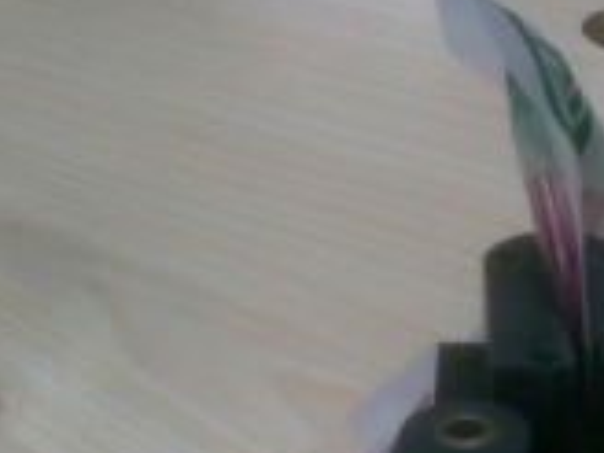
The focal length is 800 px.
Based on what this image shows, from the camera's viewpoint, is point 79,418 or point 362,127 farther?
point 362,127

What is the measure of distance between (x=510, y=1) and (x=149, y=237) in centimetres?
24.7

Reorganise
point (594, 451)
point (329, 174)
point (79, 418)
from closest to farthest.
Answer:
1. point (594, 451)
2. point (79, 418)
3. point (329, 174)

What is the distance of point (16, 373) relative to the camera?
0.283 metres

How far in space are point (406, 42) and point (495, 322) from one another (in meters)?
0.354

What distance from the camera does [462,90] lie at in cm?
37.5

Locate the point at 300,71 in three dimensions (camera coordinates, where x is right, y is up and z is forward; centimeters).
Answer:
(0.1, 7.8, 41.4)

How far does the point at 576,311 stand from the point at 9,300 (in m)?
0.263

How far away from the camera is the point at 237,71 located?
424mm

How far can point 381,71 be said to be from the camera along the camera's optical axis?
0.402m

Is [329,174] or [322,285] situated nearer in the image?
[322,285]

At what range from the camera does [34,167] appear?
38.3 centimetres

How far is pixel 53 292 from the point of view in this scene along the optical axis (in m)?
0.312

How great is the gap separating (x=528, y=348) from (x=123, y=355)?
0.711 ft

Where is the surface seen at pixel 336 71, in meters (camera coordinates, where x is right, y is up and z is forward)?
(0.019, 0.077, 0.409)

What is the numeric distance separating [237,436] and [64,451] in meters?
0.051

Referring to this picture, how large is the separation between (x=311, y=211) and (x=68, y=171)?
0.116 metres

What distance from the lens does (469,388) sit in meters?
0.082

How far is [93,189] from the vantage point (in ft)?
1.185

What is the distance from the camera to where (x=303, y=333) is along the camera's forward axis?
27.1cm

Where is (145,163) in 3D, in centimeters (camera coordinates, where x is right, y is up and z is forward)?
(-6.5, 2.7, 37.0)

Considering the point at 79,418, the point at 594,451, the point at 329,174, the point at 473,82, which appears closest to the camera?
the point at 594,451
